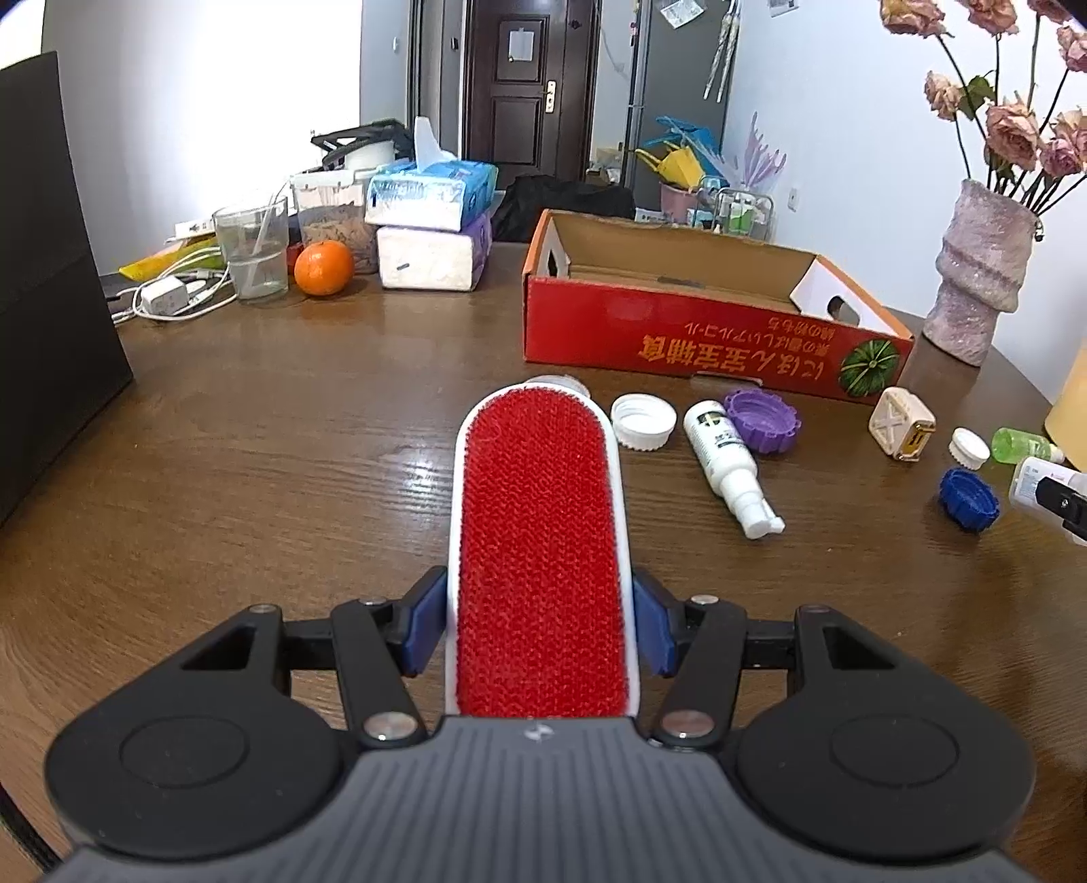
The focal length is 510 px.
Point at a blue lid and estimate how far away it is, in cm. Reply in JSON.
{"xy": [969, 500], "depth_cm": 25.8}
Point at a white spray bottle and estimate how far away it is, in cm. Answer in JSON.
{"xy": [723, 462], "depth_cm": 26.9}
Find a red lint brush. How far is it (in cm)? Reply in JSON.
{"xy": [539, 543], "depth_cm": 13.1}
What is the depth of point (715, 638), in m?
0.085
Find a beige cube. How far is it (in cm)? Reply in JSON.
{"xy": [902, 424], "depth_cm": 30.6}
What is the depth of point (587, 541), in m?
0.132
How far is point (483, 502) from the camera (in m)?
0.135
